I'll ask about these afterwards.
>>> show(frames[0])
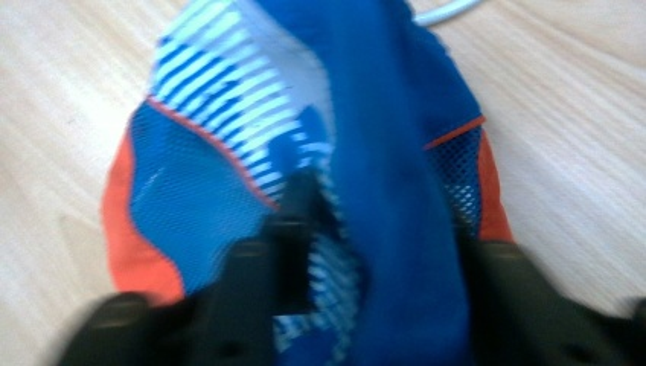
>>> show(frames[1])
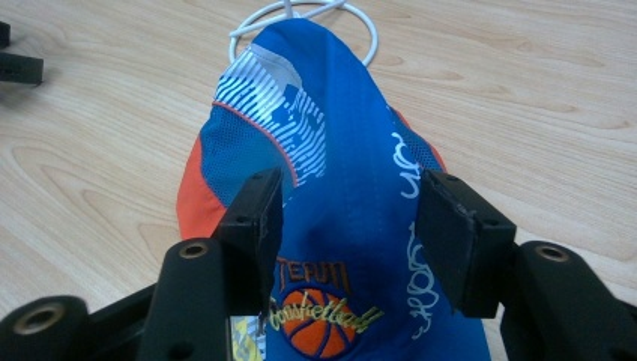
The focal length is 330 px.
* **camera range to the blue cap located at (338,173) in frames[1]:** 119 mm
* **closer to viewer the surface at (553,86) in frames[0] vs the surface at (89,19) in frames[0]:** the surface at (553,86) in frames[0]
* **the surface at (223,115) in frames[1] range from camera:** 203 mm
